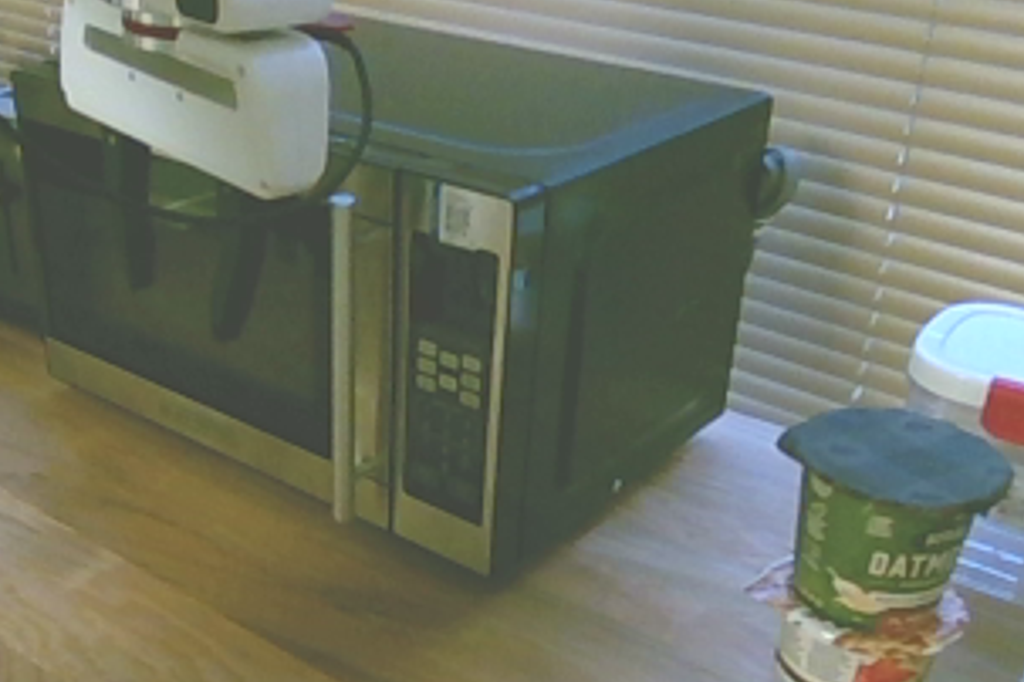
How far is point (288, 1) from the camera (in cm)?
62.2
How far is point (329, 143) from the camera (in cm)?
65.8
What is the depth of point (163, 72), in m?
0.694
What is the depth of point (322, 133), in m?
0.653
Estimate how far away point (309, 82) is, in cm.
63.8
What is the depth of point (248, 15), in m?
0.612
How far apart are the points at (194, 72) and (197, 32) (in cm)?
3.5
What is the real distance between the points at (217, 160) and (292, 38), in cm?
7.4
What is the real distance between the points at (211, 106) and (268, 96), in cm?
5.2
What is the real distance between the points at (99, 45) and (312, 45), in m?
0.154
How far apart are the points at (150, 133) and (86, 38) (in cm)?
7.3
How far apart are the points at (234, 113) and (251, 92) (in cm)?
2.7
